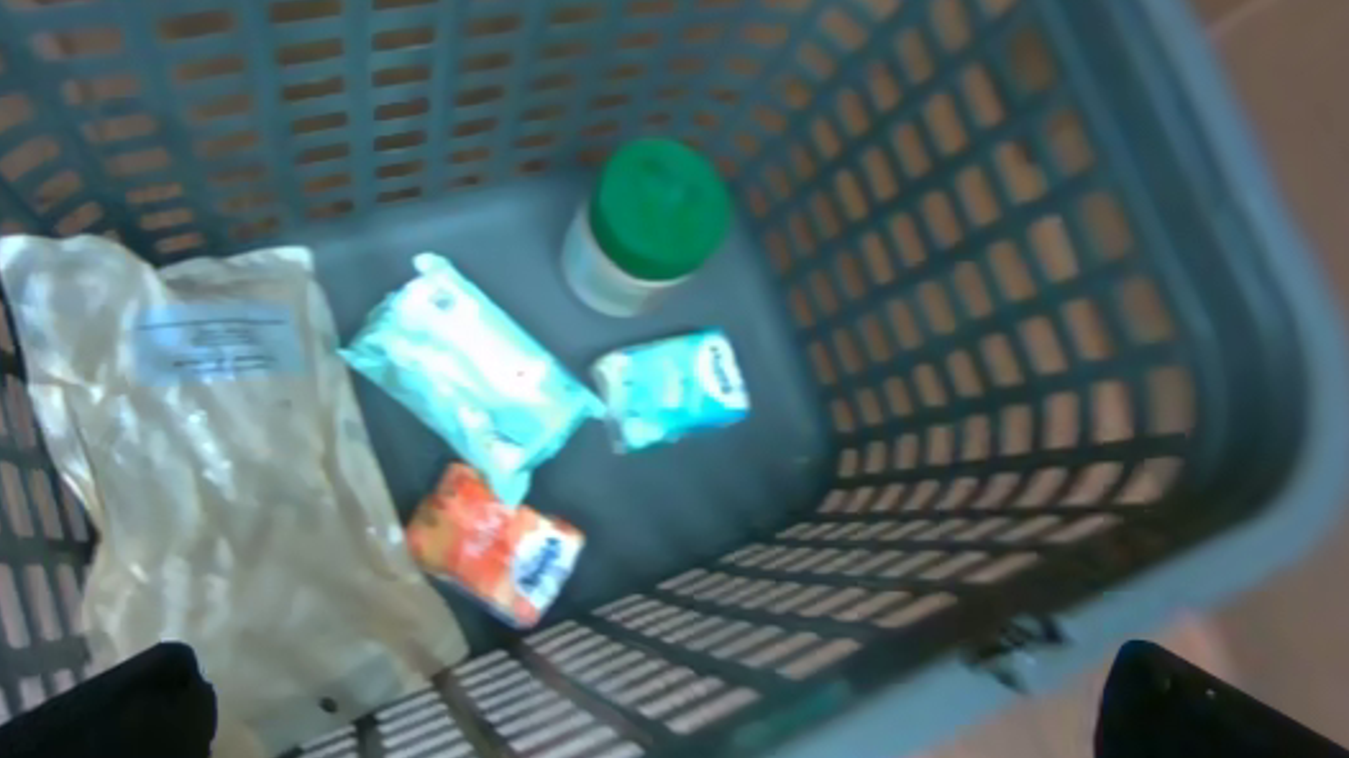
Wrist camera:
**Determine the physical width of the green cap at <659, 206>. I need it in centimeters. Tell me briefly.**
The green cap at <659, 206> is approximately 7.1 cm in width.

